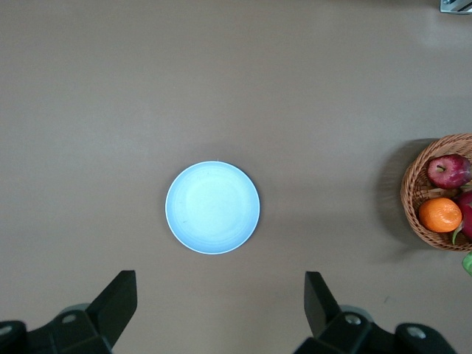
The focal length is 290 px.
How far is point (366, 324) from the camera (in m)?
0.102
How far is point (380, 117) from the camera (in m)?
0.630
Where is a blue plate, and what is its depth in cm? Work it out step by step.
Location: (212, 202)
Opposite edges: (165, 207), (259, 207)
Size in the image = 259 - 165 = 94 px
Real size ~ 19.8 cm
Depth = focal length * real size / size in the image = 290 * 19.8 / 94 = 61.1 cm
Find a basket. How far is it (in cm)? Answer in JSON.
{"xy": [418, 189], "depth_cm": 62.0}
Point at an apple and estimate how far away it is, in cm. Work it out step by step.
Location: (448, 172)
Opposite edges: (447, 155), (451, 189)
Size in the image = sqrt((451 - 447)**2 + (189 - 155)**2) = 34 px
Real size ~ 6.9 cm
Depth = focal length * real size / size in the image = 290 * 6.9 / 34 = 58.9 cm
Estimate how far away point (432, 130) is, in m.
0.636
